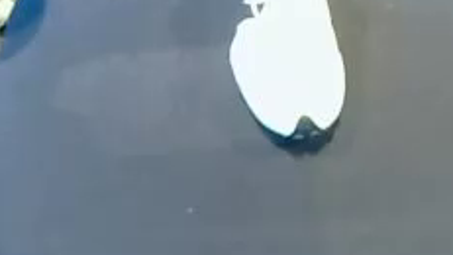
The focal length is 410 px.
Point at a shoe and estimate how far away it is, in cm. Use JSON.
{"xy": [287, 63], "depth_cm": 36.1}
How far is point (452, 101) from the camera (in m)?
0.42
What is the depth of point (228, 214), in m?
0.39
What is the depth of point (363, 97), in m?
0.43
